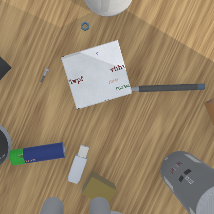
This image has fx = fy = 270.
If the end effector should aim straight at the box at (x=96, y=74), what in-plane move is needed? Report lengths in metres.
right 0.016 meters; up 0.070 meters
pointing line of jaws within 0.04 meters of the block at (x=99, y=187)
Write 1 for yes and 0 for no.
0
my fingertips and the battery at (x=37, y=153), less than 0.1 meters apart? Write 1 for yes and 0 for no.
0
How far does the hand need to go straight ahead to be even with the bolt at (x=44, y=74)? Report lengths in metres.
roughly 0.241 meters
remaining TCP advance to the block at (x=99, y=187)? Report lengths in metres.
roughly 0.220 meters
